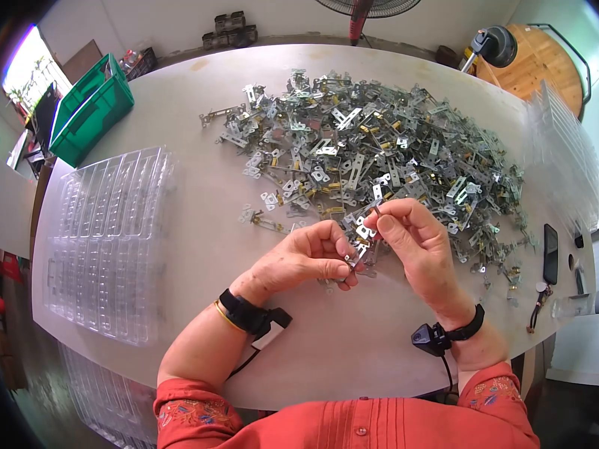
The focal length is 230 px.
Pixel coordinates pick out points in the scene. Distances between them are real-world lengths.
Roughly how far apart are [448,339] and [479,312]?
2.32 inches

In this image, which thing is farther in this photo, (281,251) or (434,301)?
(281,251)

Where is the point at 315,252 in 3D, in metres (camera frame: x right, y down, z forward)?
(0.022, 0.037, 0.309)

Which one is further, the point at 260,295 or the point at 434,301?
the point at 260,295

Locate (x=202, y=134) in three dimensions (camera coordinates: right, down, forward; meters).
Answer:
(-0.219, -0.201, 0.457)

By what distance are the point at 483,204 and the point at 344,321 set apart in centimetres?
37.0

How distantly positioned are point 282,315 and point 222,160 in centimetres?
31.0

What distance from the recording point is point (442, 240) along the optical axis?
21.2 centimetres

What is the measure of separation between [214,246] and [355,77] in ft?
1.738

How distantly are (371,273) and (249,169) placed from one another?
0.271 m

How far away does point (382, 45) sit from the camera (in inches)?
68.30

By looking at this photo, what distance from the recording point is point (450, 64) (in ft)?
6.070

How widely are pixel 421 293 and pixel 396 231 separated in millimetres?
75

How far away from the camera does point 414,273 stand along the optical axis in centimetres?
21.1

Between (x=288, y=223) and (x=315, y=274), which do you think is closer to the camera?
(x=315, y=274)

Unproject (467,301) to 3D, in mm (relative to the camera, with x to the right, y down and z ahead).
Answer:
(203, 93, 215)

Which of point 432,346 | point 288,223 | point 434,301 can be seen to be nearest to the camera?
point 434,301

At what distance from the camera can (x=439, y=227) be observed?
0.702ft

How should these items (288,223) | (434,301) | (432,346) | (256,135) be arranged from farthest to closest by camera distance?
(256,135) → (288,223) → (432,346) → (434,301)

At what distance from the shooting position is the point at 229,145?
43.8 centimetres

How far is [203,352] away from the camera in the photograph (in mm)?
262

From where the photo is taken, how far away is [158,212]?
344 mm

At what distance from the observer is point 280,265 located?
0.278m
